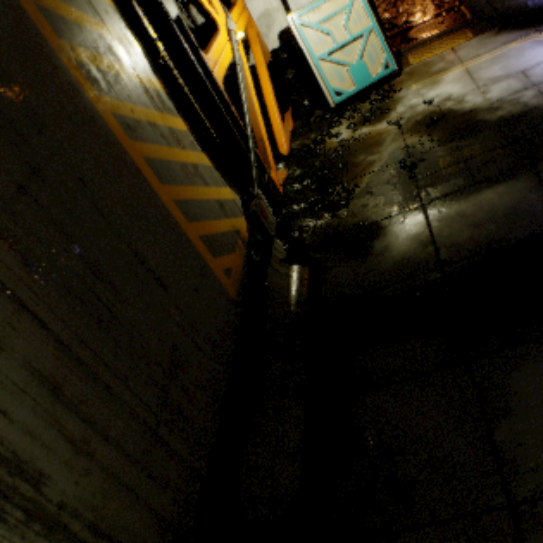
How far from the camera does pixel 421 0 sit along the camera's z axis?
572 inches

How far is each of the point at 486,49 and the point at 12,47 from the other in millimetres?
9265

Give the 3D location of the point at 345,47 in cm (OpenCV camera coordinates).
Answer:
(158, -460, 1126)

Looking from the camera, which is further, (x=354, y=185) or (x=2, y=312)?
(x=354, y=185)

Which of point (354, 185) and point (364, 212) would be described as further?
point (354, 185)

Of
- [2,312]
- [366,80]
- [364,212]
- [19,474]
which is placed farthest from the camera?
[366,80]

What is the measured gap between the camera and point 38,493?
3057mm

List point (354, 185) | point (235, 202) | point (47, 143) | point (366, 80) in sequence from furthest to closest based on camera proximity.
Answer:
point (366, 80) > point (354, 185) > point (235, 202) > point (47, 143)

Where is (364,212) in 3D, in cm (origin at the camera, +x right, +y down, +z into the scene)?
(142, -87, 807)

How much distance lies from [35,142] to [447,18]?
1171cm

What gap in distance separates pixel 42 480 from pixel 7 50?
114 inches

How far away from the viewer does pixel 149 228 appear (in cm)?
500

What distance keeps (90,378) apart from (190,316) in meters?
1.50

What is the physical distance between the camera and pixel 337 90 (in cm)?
1135

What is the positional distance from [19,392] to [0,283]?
63 cm

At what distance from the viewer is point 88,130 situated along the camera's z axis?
15.4 feet

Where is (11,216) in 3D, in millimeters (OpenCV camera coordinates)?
(-1548, -334, 3592)

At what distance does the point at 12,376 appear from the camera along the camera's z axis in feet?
10.4

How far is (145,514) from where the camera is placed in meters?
3.70

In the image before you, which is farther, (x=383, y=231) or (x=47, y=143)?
(x=383, y=231)

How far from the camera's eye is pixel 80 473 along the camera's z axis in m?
3.35

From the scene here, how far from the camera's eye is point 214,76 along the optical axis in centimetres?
803

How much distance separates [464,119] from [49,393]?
25.4 ft
